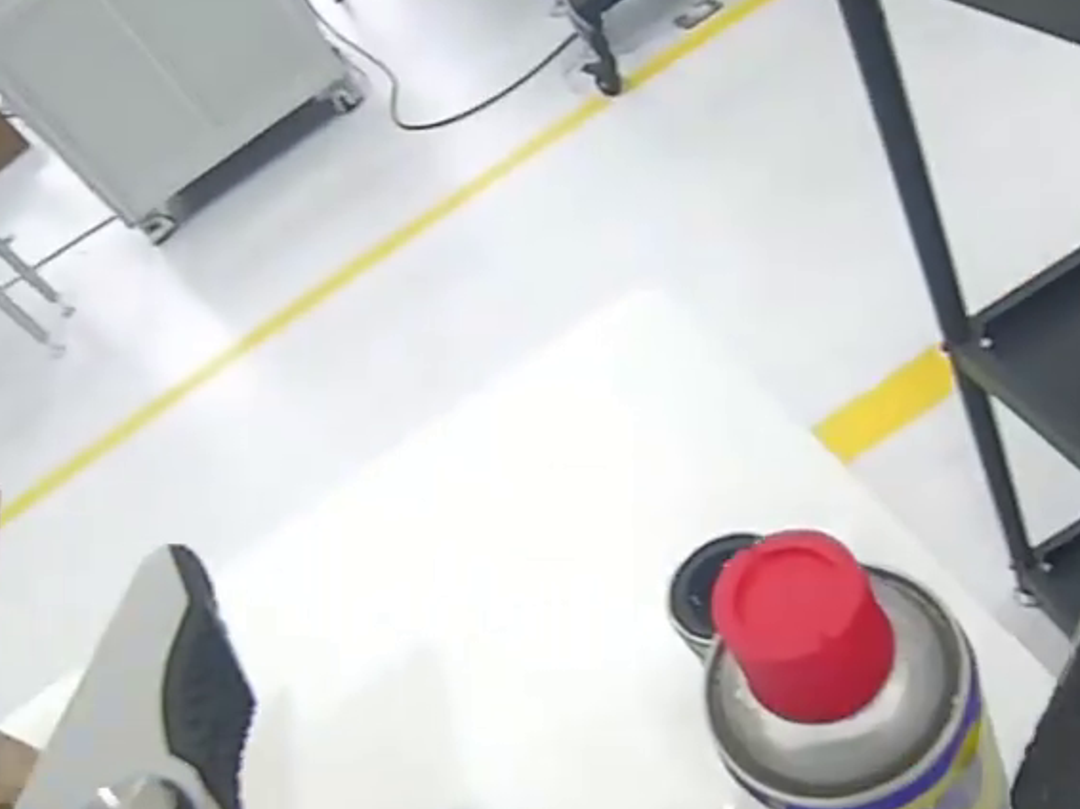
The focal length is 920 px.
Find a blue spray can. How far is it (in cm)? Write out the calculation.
Position in the image: (844, 701)
Edge pixels: (741, 782), (984, 716)
Apparent size = √((984 − 741)² + (782 − 716)²) = 252 px
Physical size ≈ 5.5 cm
Depth = focal length × physical size ÷ apparent size = 920 × 5.5 ÷ 252 = 20.1 cm
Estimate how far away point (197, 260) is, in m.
3.001
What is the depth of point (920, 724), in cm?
19.1
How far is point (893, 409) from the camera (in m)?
1.255
